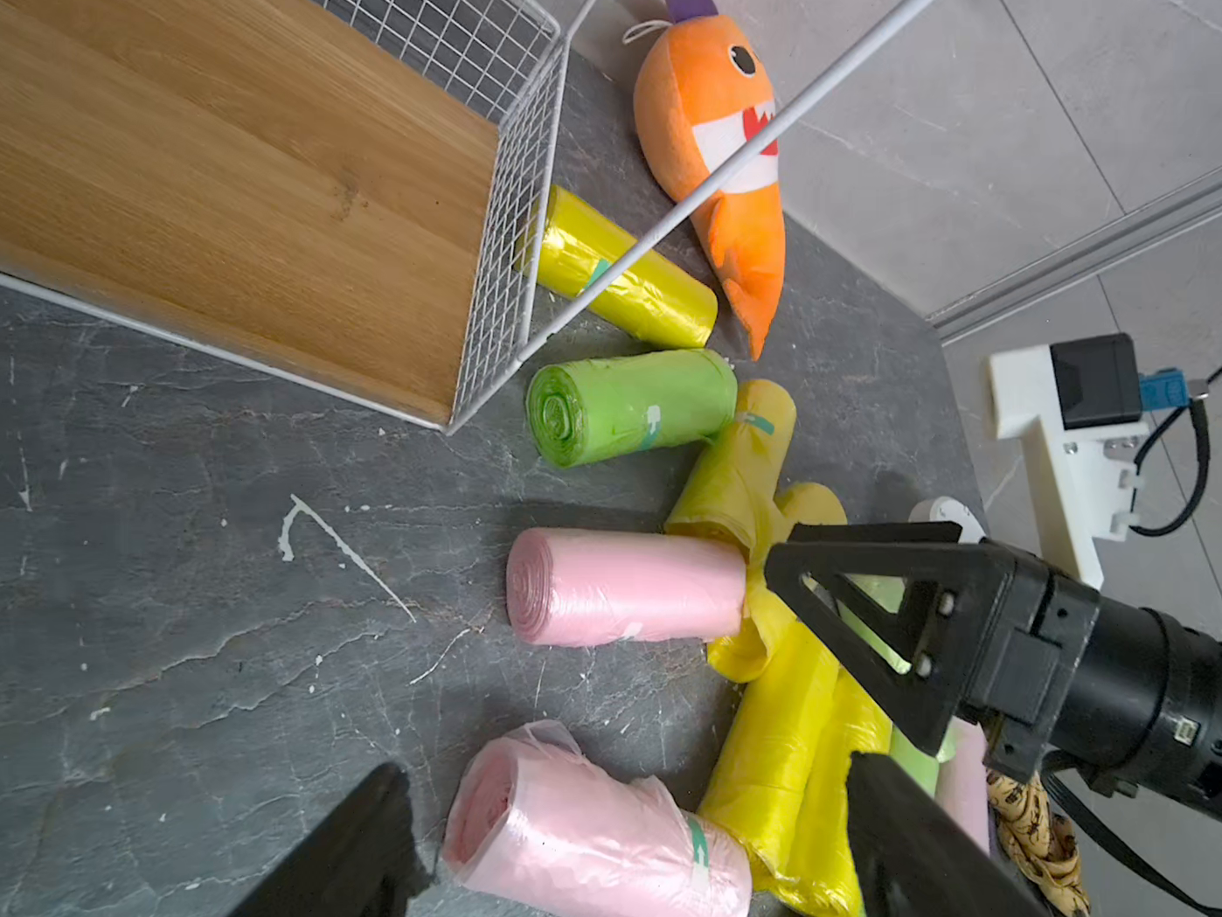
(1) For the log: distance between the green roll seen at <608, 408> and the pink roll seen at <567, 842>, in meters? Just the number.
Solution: 0.180
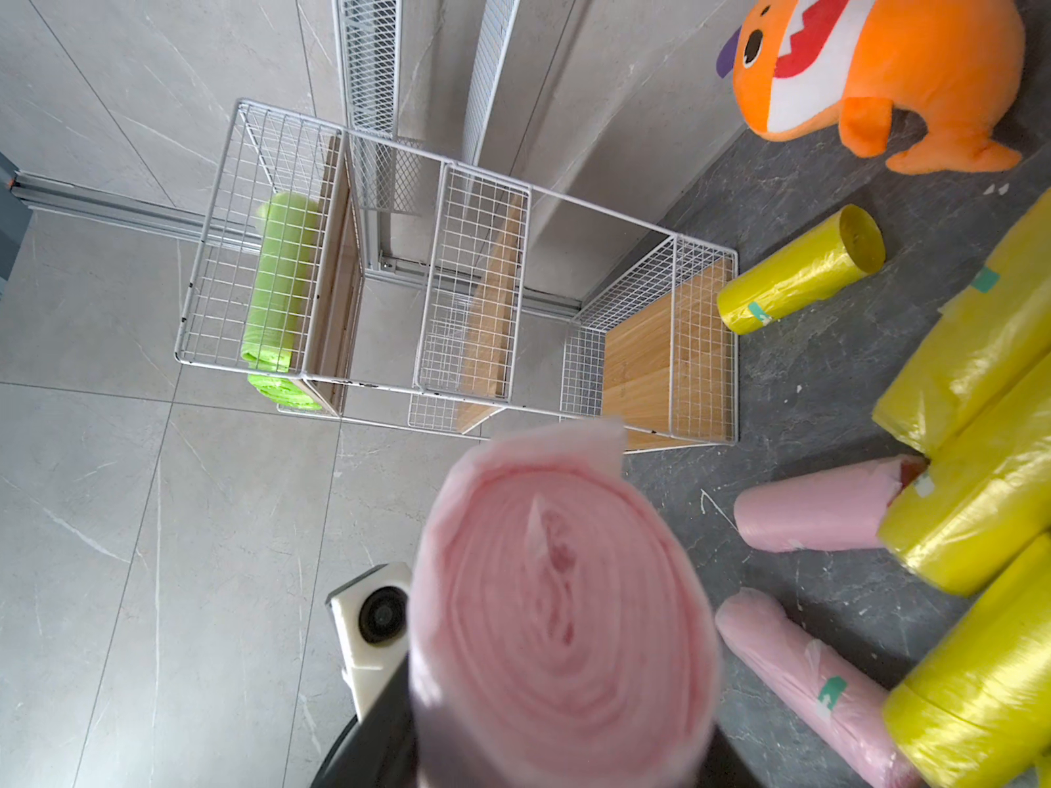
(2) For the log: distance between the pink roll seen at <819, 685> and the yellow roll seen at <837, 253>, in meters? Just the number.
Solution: 0.281
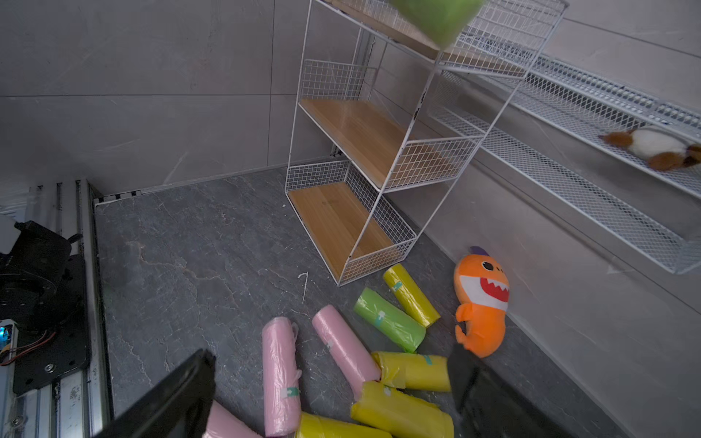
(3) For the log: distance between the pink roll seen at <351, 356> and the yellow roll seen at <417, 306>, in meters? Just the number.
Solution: 0.173
